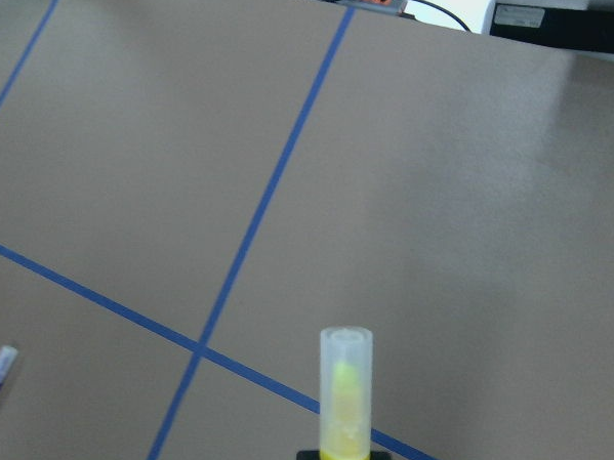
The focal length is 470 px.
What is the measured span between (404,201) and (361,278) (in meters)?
0.087

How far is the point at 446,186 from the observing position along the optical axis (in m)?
0.459

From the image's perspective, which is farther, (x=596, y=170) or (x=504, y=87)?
(x=504, y=87)

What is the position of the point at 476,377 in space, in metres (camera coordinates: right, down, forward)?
(0.145, 0.127, 0.410)

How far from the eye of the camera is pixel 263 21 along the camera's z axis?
55.9cm

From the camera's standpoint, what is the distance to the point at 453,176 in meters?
0.460

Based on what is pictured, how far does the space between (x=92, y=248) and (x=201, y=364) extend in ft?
0.614

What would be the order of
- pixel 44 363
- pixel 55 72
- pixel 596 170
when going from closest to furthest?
1. pixel 596 170
2. pixel 44 363
3. pixel 55 72

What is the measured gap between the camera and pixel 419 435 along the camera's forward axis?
0.408m

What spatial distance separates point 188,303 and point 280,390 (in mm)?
130

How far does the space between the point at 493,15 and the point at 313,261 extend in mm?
363

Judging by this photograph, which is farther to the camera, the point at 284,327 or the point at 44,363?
the point at 44,363

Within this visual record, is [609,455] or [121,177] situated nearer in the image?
[609,455]

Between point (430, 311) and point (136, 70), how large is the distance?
0.450m

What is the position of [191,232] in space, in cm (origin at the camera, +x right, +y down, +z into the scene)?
(-12.4, 0.2, 50.7)

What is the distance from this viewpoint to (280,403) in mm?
440

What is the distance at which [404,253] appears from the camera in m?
0.451

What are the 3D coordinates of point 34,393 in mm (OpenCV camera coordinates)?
(-287, 173, 497)

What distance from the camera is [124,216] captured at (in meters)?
0.532

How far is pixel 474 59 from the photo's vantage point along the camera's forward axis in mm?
486

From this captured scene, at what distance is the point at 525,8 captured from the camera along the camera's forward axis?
1.745ft

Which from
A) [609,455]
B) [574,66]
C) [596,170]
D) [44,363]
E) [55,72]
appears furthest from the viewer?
[55,72]

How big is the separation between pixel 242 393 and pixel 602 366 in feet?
1.025
